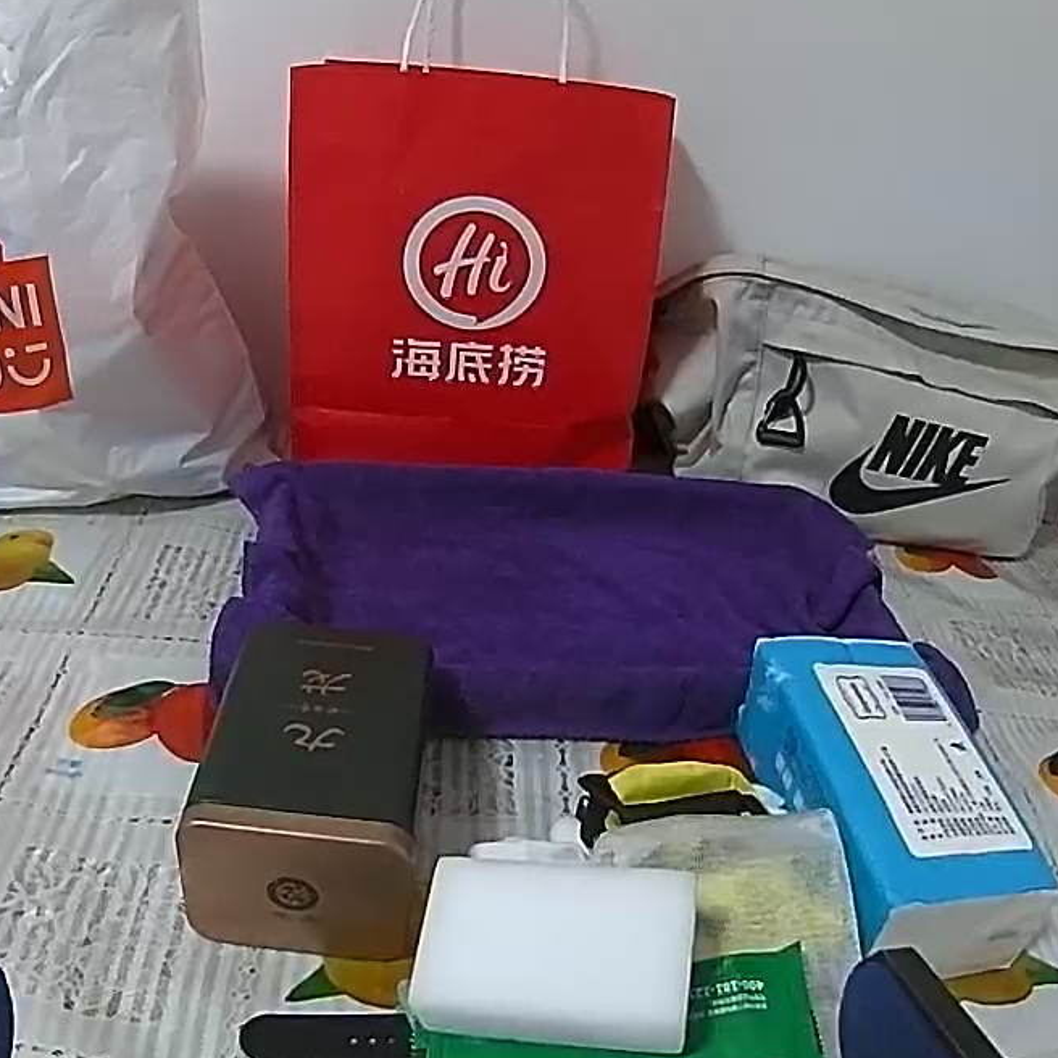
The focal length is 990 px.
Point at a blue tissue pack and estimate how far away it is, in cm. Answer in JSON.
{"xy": [852, 726], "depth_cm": 38.6}
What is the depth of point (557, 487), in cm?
60.2
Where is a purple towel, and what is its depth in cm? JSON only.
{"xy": [574, 603], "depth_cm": 54.4}
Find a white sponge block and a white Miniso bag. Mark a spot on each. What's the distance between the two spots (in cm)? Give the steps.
White sponge block: pixel (547, 952), depth ≈ 27.7 cm
White Miniso bag: pixel (55, 349), depth ≈ 50.2 cm
Gap in the image plane ≈ 35.4 cm
Depth gap = 50.2 − 27.7 = 22.5 cm
Distance = √(gap in the image plane² + depth gap²) = √(35.4² + 22.5²) = 41.9 cm
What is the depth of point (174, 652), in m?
0.485
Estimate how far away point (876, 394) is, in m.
0.591
